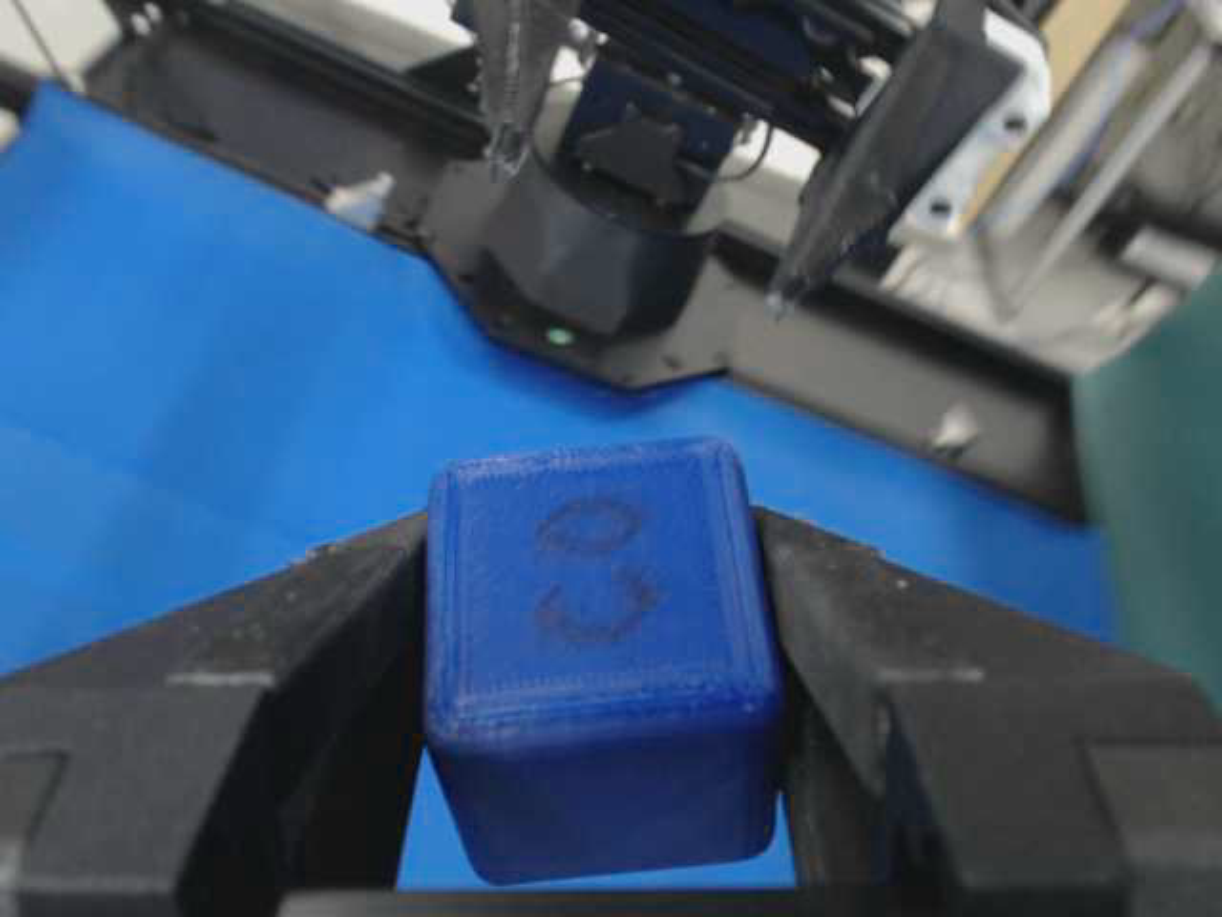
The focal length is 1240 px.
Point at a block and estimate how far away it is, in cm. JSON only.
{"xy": [602, 650], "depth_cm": 12.0}
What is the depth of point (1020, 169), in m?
2.588
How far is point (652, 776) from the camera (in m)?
0.121
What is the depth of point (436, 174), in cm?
79.0
